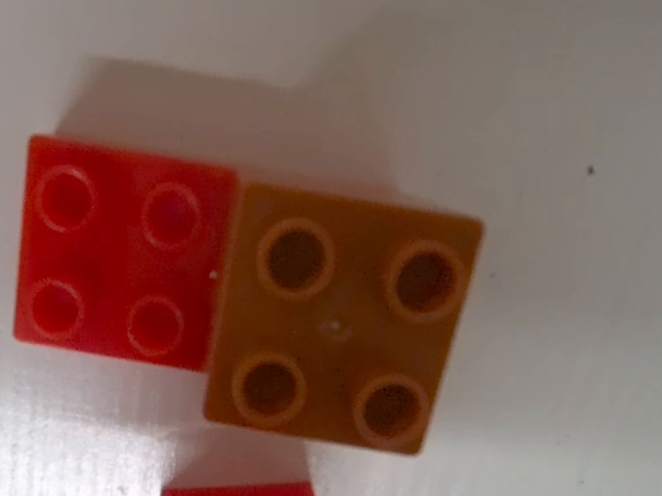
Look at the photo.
Input: From this vantage point, how far off is pixel column 361, row 403? I need it in centimeters. Roughly is fine.
Output: I'd say 9 centimetres.
Input: I want to know how far pixel column 44, row 340 is from the camera. I need it in centimeters. Roughly is fine.
Output: I'd estimate 10 centimetres.
Input: What's the distance to pixel column 591, row 165 from the camera position? I need it in centimeters. Roughly is fine.
Output: About 14 centimetres.
Input: Looking at this photo, what's the depth of pixel column 562, row 309? I need it in centimeters. Roughly is fine.
Output: That's 14 centimetres.
Input: What distance is pixel column 563, row 368 from the camera at? I need it in centimeters. Roughly is fine.
Output: It's roughly 14 centimetres from the lens.
Input: What depth would a depth sensor at the camera report for pixel column 242, row 144? I need it in centimeters. Roughly is fine.
Output: It's roughly 12 centimetres from the lens.
Input: Please report the distance between the lens and pixel column 486, row 149. I need it in centimeters. Roughly is fine.
Output: 13 centimetres or so.
Input: How far apart, point to point, are pixel column 242, row 144 and pixel column 562, row 309? I need it in centimeters. Roughly is fine.
Output: Estimated: 7 centimetres.
